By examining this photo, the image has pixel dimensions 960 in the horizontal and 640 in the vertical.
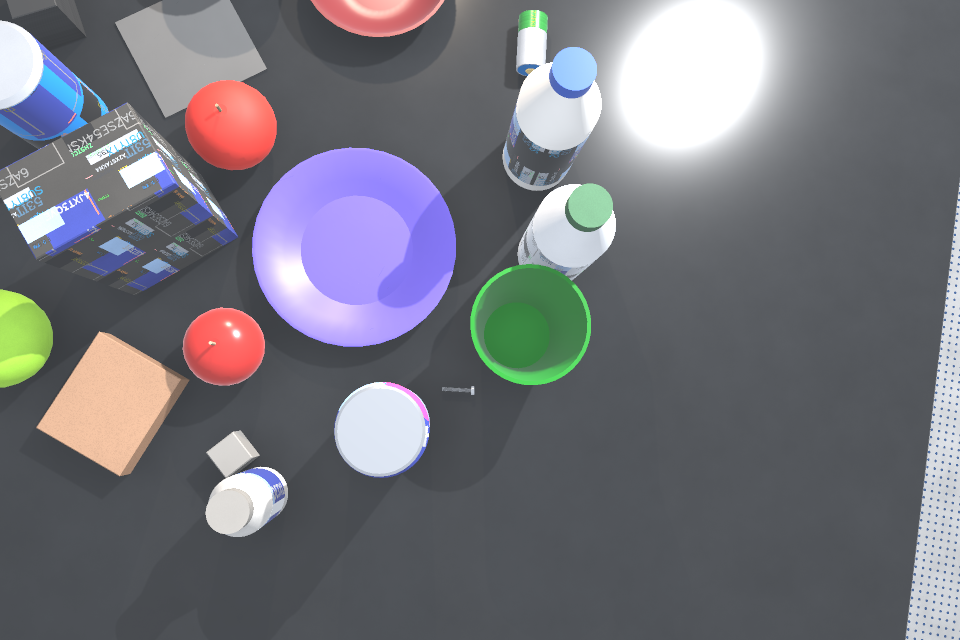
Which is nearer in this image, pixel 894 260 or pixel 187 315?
pixel 187 315

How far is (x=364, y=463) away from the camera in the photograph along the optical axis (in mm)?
487

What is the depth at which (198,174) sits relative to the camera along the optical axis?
629 millimetres

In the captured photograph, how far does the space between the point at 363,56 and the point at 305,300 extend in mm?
227

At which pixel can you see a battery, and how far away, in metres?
(531, 41), 0.653 metres

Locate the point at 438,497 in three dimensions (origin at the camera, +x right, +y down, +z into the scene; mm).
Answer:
(-35, 150, 631)

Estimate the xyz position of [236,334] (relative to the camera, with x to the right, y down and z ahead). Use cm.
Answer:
(-19.0, 1.1, 58.2)

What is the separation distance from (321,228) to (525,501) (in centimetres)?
29.2

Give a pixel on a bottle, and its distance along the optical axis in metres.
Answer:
(569,229), 0.515 metres

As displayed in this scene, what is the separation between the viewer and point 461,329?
0.648 meters

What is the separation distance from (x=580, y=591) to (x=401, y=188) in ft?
1.232

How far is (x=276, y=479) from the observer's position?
60.1cm

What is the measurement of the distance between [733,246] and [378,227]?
1.041 ft

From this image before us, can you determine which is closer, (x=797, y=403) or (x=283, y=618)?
(x=283, y=618)

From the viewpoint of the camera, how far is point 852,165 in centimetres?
68.8

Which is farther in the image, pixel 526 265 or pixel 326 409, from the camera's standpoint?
pixel 326 409

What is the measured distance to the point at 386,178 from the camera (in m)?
0.645

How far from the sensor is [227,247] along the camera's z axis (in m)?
0.643

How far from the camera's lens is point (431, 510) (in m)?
0.630
